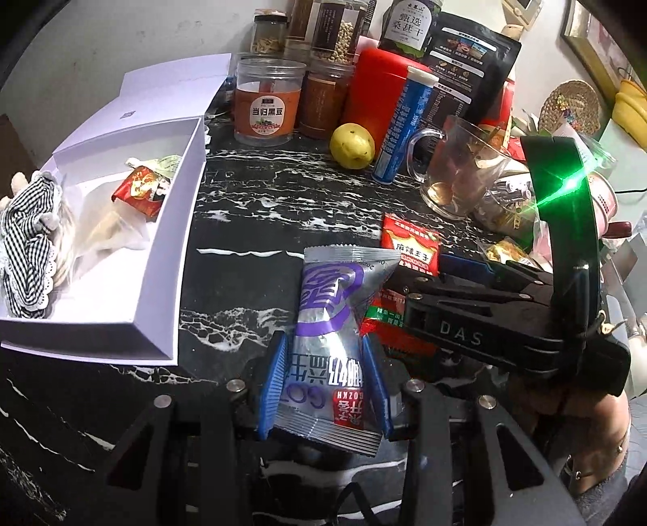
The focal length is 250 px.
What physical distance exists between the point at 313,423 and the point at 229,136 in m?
0.342

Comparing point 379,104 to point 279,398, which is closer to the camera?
point 279,398

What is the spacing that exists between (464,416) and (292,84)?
0.323 meters

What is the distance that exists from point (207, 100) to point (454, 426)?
34.8 centimetres

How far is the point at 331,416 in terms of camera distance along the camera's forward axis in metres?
0.089

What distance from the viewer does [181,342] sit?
5.19 inches

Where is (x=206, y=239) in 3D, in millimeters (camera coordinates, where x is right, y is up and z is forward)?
(-92, 28, 180)

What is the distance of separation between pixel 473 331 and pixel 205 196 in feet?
0.763

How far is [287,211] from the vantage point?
216mm

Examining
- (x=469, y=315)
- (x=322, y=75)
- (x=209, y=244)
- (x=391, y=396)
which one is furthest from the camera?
(x=322, y=75)

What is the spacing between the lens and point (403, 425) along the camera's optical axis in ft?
0.205

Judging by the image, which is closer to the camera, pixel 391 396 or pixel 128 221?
pixel 391 396

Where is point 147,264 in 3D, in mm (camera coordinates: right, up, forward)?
(-83, 4, 96)

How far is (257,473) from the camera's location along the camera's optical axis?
0.099m

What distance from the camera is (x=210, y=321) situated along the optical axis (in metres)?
0.144

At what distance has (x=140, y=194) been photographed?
0.477 ft

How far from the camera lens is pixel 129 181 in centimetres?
13.7

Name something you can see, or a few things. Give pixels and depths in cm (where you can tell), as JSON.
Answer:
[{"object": "black marbled countertop", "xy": [251, 211], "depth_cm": 20.7}, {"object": "small red packet", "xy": [140, 190], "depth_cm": 14.4}, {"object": "silver-and-purple foil snack packet", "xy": [332, 336], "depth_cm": 9.8}, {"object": "black-and-white checked cloth", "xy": [24, 243]}]
